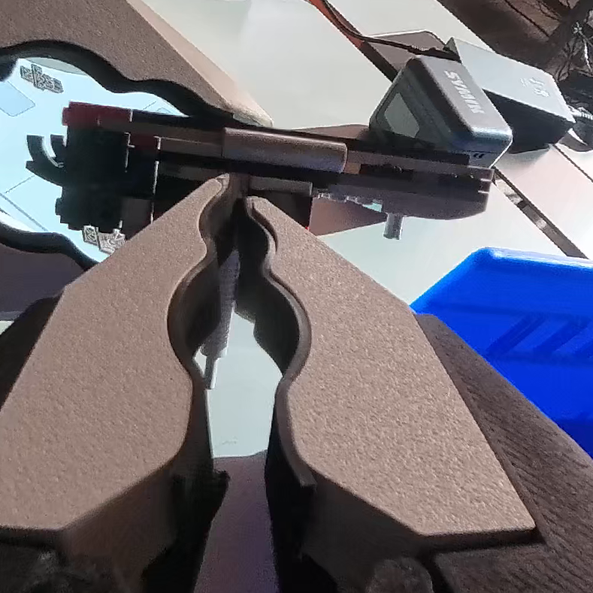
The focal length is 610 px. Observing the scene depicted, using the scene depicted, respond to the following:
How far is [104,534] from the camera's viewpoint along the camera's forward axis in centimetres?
6.6

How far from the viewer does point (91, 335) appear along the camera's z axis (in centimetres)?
8.8

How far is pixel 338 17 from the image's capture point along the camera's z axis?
490 millimetres

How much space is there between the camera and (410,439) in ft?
0.258

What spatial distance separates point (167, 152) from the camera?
6.00 inches

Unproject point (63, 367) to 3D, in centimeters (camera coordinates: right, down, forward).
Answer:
(-3.3, 0.9, 8.2)

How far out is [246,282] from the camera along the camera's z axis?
5.69 inches

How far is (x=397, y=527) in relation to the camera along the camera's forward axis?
69 mm

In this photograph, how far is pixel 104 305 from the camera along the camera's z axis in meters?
0.094

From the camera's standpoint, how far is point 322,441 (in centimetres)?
7.7

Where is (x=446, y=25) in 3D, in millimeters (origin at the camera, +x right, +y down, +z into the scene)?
(138, -264, 575)
